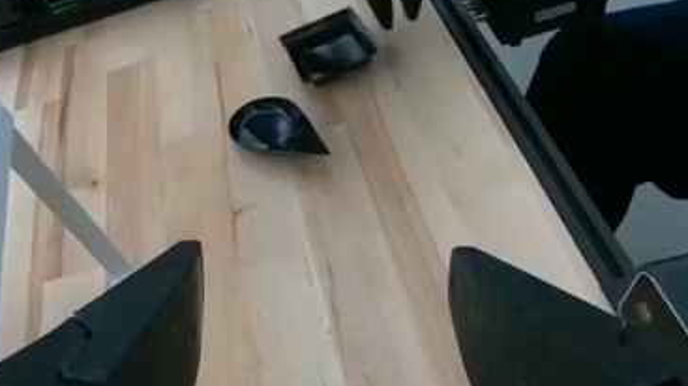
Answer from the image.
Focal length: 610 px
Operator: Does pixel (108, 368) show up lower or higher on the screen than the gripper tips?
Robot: Lower.
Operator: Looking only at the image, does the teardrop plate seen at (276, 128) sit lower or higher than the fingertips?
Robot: Higher.
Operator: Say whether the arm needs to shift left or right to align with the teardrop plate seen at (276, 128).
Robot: Left.
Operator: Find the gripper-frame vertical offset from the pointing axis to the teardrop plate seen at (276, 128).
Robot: Down 64 millimetres.
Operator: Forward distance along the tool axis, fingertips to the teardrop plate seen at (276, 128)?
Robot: 305 millimetres.
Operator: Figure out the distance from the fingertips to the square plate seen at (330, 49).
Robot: 365 millimetres.
